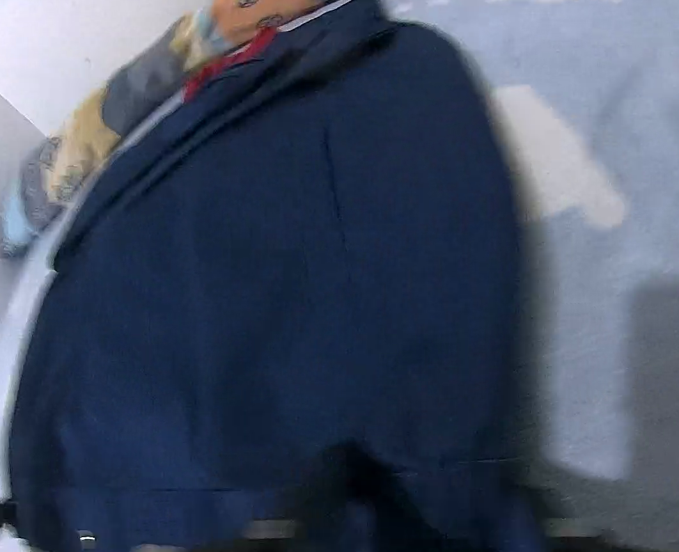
Which is nearer to us in this shot, the spot at (236, 477) or the spot at (422, 376)?
spot at (422, 376)
What is the depth value of the spot at (656, 266), in centimeters?
11.0
Is the spot at (225, 156) nearer to the point the photo was taken from than the spot at (642, 476)? Reply YES or NO.
NO.
Does the spot at (291, 222) lie farther from the camera than the spot at (417, 410)? Reply YES or NO.
YES.
Judging from the image, how far is the spot at (642, 476) from the spot at (236, 477), in centimeters?
15.6
I'm wondering how far the spot at (417, 410) is from the spot at (422, 376). I need it in centimeters.
1.2
